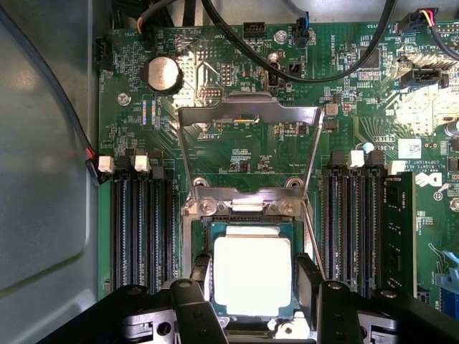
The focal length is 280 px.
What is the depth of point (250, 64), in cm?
16.8
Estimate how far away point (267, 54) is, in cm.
16.7
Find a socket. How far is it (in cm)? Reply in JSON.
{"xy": [244, 207], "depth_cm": 16.2}
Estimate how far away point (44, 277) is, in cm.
12.8
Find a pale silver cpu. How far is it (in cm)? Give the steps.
Pixel: (252, 276)
Edges: (252, 226), (252, 316)
Span in pixels = 316 - 226 = 90 px
Physical span ≈ 4.6 cm
Distance = focal length * physical span / span in pixels = 280 * 4.6 / 90 = 14.3 cm
